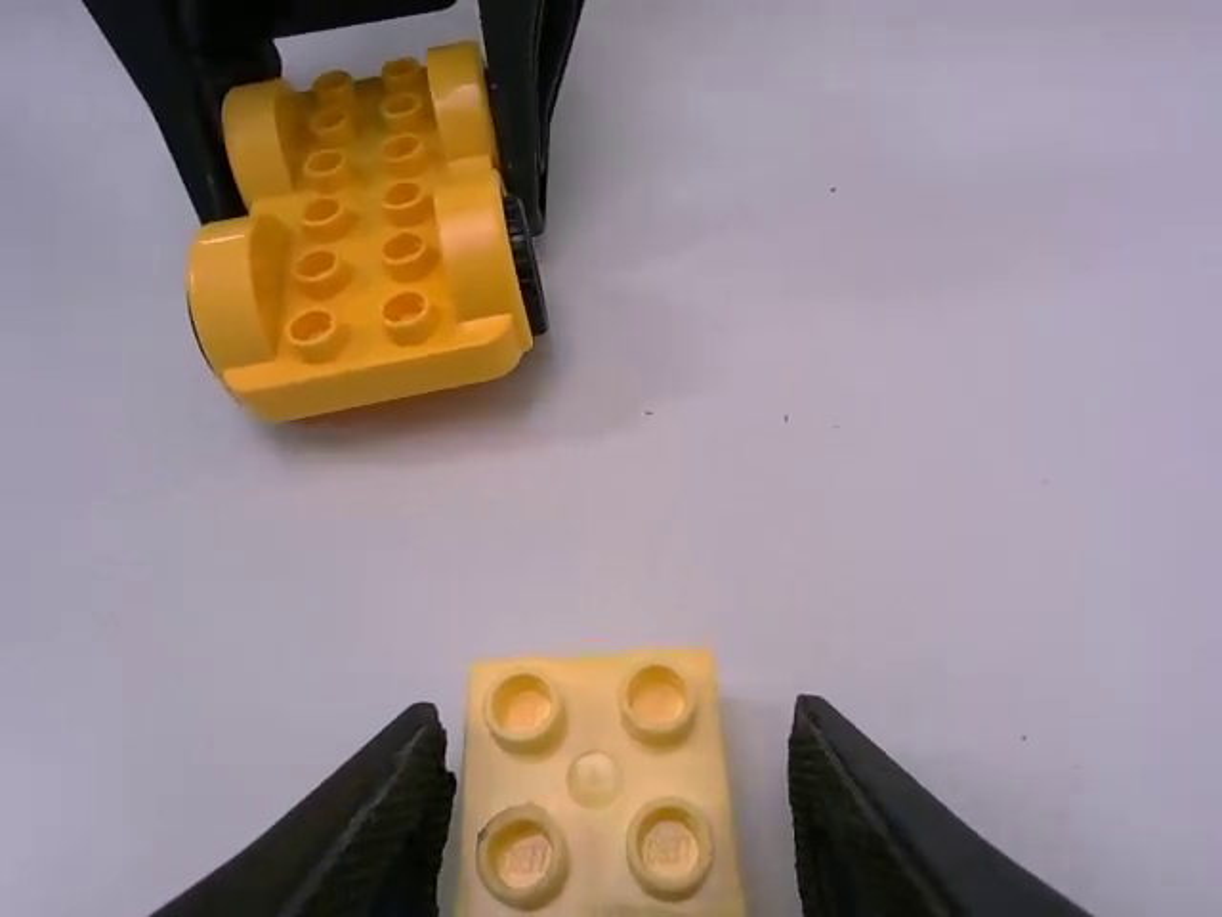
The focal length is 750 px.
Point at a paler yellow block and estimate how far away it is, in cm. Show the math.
Pixel: (596, 788)
Endpoints: (463, 784), (726, 784)
Size in the image = 726 − 463 = 263 px
Real size ≈ 3.0 cm
Distance from the camera = focal length × real size ÷ size in the image = 750 × 3.0 ÷ 263 = 8.6 cm
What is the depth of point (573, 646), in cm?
11.9
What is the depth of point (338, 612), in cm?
12.4
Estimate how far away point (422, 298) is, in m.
0.130
